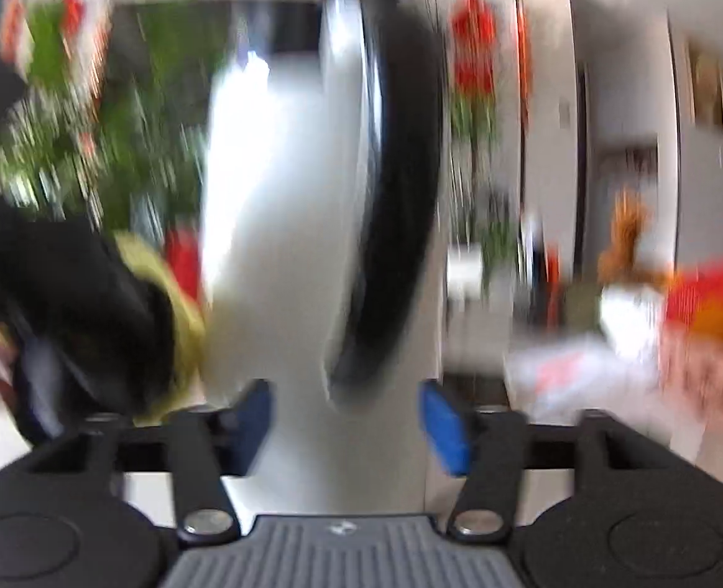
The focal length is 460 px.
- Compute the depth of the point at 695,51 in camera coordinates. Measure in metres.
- In this image, the depth of the point at 695,51 is roughly 2.675 m.
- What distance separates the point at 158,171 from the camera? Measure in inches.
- The camera sees the point at 158,171 at a depth of 20.8 in.
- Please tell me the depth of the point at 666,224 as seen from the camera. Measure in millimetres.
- The point at 666,224 lies at roughly 2991 mm from the camera.
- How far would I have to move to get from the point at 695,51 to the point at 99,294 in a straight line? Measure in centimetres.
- The distance from the point at 695,51 to the point at 99,294 is 429.5 cm.
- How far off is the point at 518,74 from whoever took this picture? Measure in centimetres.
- The point at 518,74 lies at roughly 245.0 cm from the camera.
